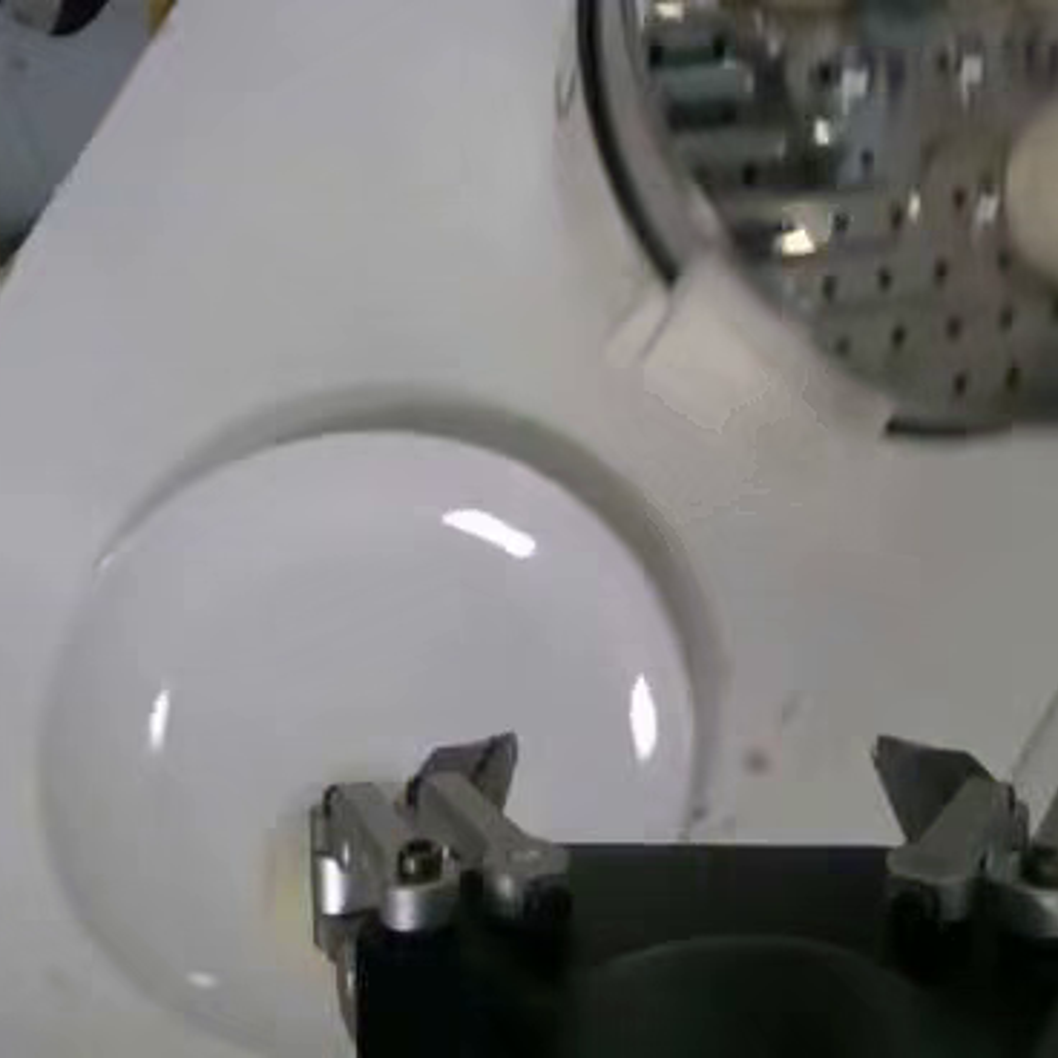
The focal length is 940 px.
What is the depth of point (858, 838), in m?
0.550
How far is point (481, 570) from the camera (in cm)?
48.1
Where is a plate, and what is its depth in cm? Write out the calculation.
Location: (372, 599)
Opposite edges: (69, 897), (619, 540)
Size in pixels = √((619 − 69)² + (897 − 540)²) = 656 px
Physical size ≈ 30.4 cm
Depth = focal length × physical size / size in pixels = 940 × 30.4 / 656 = 43.6 cm
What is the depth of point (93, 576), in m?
0.447
